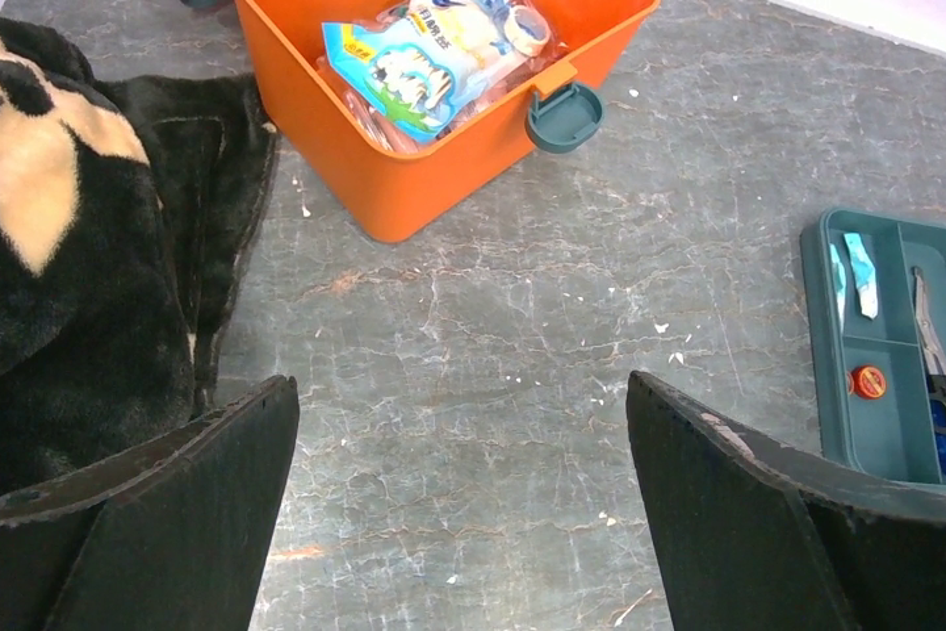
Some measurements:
The horizontal offset in the image from the tool tip to the teal latch near column 564, row 117 is 5.8 centimeters right.
Measured left/right from the fingertips, the teal compartment tray near column 878, row 433 sits 31.7 centimeters right.
Counting only the direction the gripper points, the teal compartment tray near column 878, row 433 is ahead of the jaw tips by 12.2 centimeters.
Projected onto the approach axis, the distance from the fingertips to the teal latch near column 564, row 117 comes to 21.2 centimeters.
